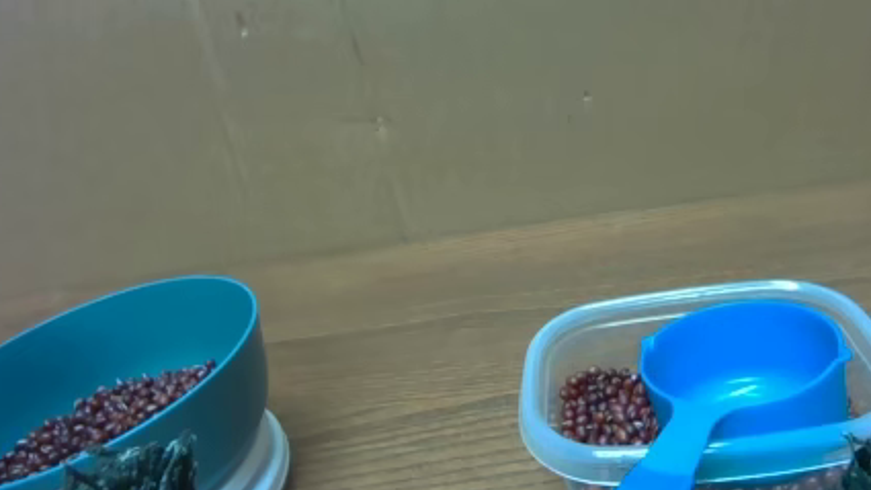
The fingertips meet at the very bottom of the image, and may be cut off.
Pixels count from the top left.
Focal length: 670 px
Measured left/right from the fingertips, the small blue scoop sits 111 millimetres to the right.
I need to move sideways to line up with the round glossy blue bowl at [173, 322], and the move is 213 millimetres to the left.
Depth-wise, along the approach, the small blue scoop lies in front of the fingers by 206 millimetres.
